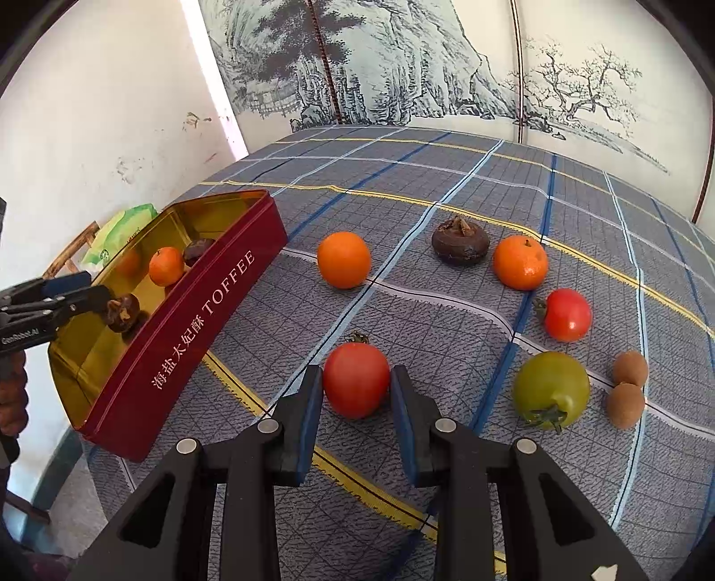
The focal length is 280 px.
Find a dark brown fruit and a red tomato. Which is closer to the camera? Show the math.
Dark brown fruit: pixel (460, 241), depth ~ 17.1 cm
Red tomato: pixel (356, 372), depth ~ 11.3 cm
Comparison: 11.3 < 17.1
Closer: red tomato
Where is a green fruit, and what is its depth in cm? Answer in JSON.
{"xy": [552, 388], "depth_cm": 8.6}
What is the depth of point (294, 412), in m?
0.088
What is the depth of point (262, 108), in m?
0.742
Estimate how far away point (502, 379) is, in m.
0.123
